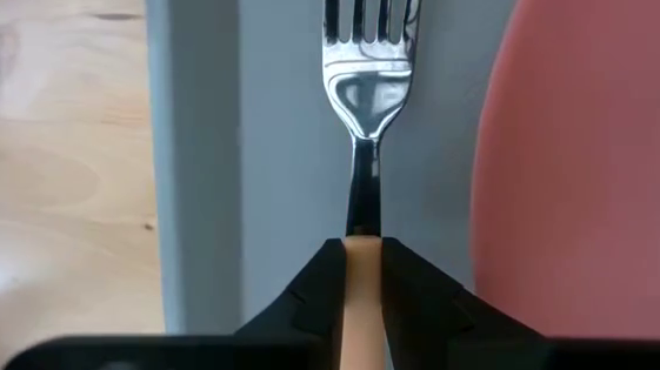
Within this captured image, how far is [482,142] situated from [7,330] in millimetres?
323

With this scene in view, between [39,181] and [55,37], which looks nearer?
[55,37]

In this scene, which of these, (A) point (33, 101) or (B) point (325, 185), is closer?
(B) point (325, 185)

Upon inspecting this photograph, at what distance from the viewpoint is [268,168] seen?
0.453 feet

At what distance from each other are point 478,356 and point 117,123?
0.173m

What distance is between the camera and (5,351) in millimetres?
261

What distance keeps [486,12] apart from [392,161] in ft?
0.158

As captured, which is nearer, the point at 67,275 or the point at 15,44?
the point at 15,44

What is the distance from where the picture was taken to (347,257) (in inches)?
3.76

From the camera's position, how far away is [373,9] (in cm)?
9.5

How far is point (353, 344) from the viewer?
9.9 centimetres

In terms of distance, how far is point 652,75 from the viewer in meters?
0.083

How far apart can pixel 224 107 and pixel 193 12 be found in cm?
3.2

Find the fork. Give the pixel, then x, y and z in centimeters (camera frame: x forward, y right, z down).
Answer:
(371, 47), at (9.6, 1.0, -3.5)

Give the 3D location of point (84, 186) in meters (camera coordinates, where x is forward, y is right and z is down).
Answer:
(0.188, -0.124, 0.001)

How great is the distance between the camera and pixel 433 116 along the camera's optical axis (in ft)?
0.365

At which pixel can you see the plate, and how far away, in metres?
[610, 153], 0.089 metres

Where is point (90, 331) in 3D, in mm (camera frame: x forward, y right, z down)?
(211, -137, 84)

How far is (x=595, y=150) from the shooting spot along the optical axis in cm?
9.0
